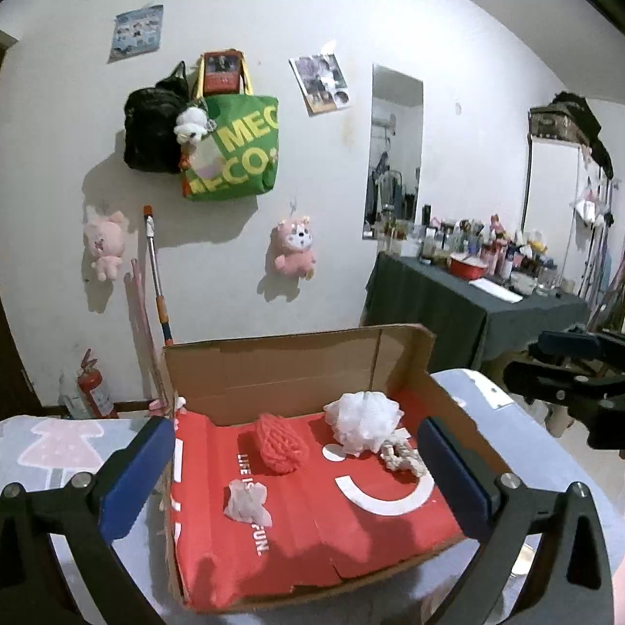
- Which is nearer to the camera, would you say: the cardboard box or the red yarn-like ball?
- The red yarn-like ball.
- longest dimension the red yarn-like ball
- 7.7 cm.
